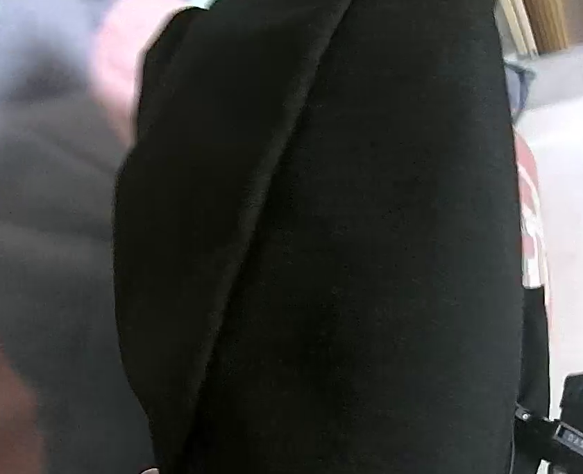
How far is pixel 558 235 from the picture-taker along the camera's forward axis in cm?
99.4

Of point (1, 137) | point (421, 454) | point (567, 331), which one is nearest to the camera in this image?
point (421, 454)

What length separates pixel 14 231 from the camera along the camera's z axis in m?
0.15

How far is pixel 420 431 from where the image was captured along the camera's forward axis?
0.06m

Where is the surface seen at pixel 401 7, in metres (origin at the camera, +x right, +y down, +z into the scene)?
(0.021, -0.045, 0.072)

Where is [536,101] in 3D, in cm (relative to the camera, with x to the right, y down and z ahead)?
(64.9, -38.3, 97.5)

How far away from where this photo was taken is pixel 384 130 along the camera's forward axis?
0.225ft

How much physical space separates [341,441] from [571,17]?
4.160ft

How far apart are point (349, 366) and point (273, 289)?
1.7cm

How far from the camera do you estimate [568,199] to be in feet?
3.30

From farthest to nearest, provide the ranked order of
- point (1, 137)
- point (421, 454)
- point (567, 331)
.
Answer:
point (567, 331) → point (1, 137) → point (421, 454)

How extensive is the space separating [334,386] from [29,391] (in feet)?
0.47

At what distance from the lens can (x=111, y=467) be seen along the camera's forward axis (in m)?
0.16

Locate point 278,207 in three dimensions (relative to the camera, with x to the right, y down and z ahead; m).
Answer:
(-0.002, -0.005, 0.071)

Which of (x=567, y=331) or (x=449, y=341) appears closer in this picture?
(x=449, y=341)

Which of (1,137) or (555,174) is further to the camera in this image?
(555,174)

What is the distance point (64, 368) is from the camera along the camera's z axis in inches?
6.18

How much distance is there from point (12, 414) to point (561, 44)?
136.8 centimetres

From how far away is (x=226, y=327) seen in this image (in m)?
0.07

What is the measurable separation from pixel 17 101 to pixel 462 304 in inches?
7.71

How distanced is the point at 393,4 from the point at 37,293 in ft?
0.54

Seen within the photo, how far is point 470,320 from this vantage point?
61mm
